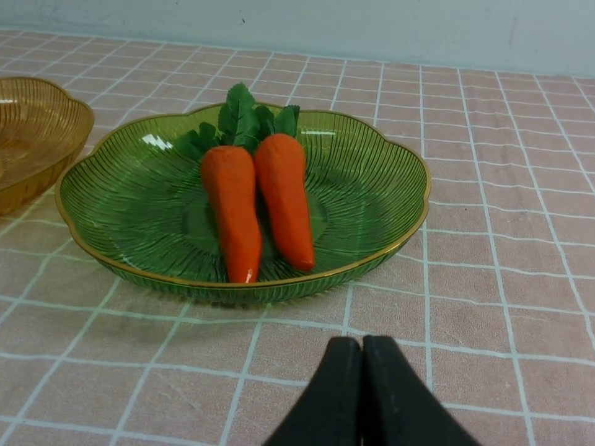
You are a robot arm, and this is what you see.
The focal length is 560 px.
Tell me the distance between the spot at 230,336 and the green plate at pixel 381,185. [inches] 7.2 inches
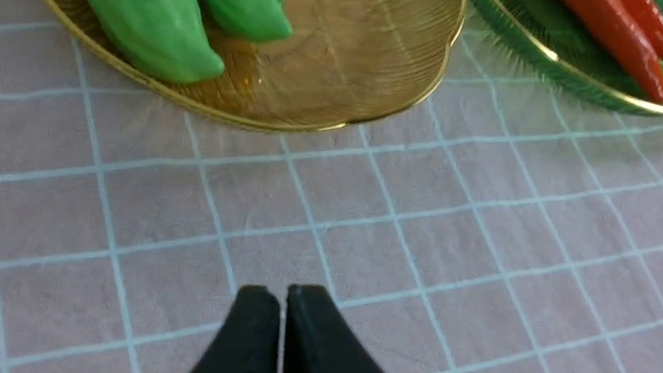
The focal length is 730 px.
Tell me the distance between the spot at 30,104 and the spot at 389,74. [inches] 7.7 inches
